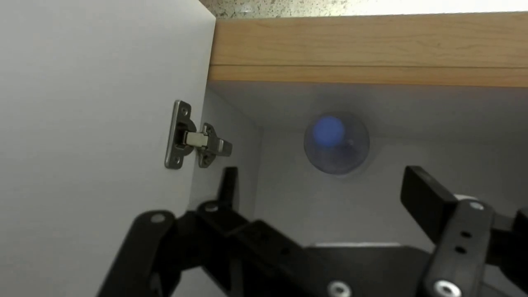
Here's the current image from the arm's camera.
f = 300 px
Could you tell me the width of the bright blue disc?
3.2 cm
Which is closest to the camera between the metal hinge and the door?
The door
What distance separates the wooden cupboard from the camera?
28.2 cm
